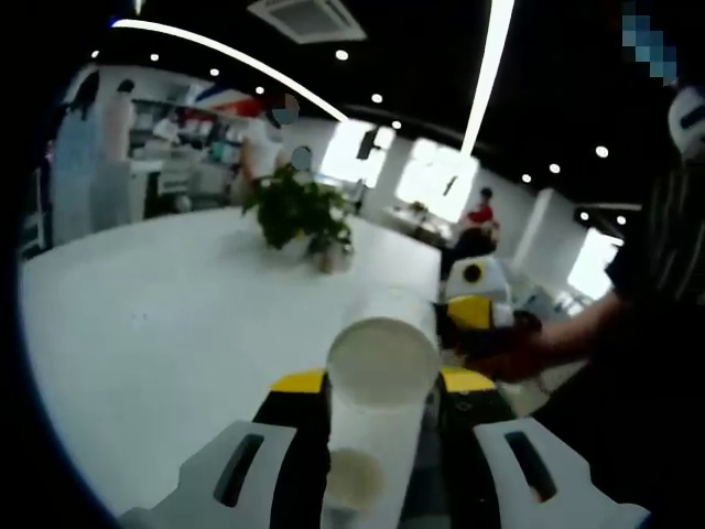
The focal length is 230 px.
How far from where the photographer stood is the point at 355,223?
1.77 meters

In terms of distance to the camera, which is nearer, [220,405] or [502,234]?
[220,405]

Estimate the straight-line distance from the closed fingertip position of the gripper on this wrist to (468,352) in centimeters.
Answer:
16.9

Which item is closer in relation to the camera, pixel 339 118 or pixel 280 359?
pixel 280 359

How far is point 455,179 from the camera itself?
2842 mm

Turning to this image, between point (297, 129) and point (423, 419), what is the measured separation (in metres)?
7.00

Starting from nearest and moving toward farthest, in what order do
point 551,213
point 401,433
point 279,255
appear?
1. point 401,433
2. point 279,255
3. point 551,213

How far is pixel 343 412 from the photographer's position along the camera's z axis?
352 millimetres

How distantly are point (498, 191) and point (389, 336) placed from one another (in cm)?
569.4

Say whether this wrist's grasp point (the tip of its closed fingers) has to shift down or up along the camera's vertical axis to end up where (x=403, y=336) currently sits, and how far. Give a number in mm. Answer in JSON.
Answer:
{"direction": "up", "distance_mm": 19}

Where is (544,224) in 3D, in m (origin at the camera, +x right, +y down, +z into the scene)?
(3.706, -1.033, 4.148)

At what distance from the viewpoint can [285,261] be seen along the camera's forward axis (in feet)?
2.58

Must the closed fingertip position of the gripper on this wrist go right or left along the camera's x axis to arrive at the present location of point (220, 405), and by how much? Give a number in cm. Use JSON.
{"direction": "left", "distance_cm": 24.1}

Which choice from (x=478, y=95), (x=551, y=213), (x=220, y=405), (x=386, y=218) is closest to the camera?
(x=220, y=405)

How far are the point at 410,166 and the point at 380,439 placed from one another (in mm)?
5529

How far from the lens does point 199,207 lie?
5.526 feet

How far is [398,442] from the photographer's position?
32.4 cm

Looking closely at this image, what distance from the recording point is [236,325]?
43.3 centimetres

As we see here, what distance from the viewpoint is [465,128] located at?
155.53 inches

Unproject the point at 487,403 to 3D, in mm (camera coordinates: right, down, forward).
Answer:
(41, 49, 70)

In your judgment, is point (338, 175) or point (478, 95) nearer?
point (478, 95)

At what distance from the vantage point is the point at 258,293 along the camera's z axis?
56.6cm

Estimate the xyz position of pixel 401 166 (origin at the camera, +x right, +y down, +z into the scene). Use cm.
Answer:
(58.4, -244.7, 513.4)

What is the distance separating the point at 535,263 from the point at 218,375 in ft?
18.21

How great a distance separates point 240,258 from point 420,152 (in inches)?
207.49

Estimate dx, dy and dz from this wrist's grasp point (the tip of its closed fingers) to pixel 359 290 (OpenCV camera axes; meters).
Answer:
(-0.055, 0.015, 0.675)

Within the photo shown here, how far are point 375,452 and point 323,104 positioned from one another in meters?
5.71
